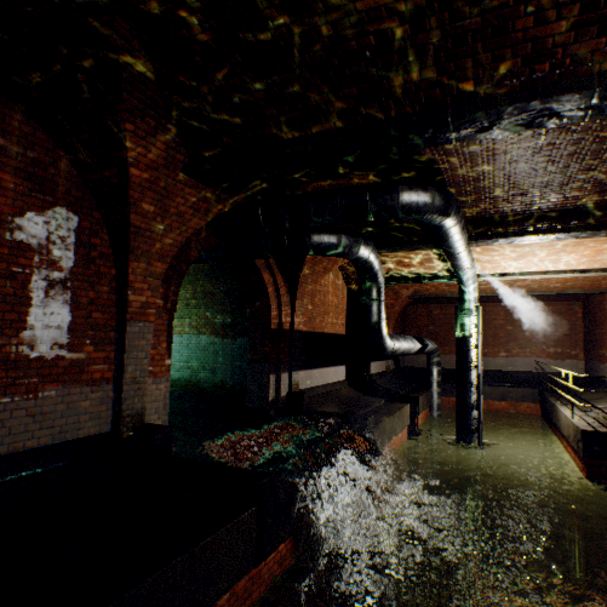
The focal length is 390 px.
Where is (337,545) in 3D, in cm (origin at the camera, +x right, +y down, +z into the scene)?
(70, 487, 766)

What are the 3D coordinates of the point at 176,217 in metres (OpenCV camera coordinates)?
(-1.89, -1.29, 5.99)

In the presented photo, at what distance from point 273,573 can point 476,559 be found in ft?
32.1

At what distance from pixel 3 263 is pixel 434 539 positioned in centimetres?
1444

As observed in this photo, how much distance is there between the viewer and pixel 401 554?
11290 millimetres

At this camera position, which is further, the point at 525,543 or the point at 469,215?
the point at 525,543

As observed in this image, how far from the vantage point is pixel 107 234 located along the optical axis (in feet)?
18.7

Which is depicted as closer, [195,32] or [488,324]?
[195,32]

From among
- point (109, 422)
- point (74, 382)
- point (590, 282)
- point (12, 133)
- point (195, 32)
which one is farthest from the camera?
point (590, 282)

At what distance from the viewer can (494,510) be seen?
633 inches

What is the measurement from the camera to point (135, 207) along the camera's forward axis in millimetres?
5396

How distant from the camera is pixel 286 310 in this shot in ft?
32.7

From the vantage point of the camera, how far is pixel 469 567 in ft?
39.1

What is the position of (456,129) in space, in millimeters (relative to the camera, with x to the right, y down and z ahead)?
(1634, -1856, 4063)

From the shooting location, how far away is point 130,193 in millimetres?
5234

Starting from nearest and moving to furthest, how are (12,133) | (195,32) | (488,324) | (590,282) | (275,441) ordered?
1. (195,32)
2. (12,133)
3. (275,441)
4. (590,282)
5. (488,324)

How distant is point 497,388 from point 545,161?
1586 centimetres

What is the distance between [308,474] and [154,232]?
436 centimetres

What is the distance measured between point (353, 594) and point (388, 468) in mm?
2898

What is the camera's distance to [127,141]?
15.5 feet

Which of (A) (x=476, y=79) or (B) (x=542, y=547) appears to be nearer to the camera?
(A) (x=476, y=79)

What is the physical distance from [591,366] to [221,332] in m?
17.3

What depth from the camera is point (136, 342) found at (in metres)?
5.82
